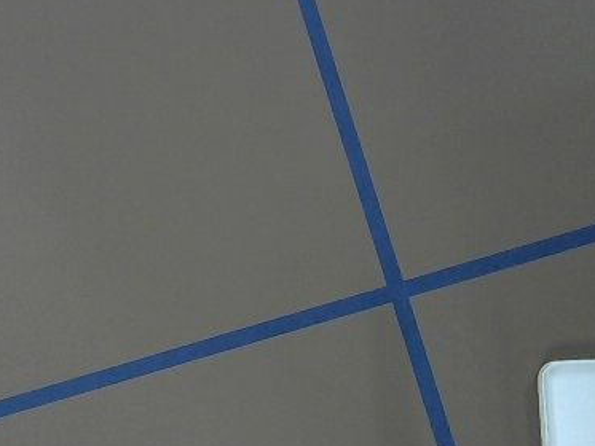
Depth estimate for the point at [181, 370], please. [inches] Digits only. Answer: 17.1
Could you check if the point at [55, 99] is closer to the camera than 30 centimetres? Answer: no
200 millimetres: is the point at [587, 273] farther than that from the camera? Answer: yes
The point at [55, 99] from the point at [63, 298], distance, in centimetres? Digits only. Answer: 12.2
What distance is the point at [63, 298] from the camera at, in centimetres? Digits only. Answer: 43.8
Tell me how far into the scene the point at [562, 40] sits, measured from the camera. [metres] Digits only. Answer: 0.452
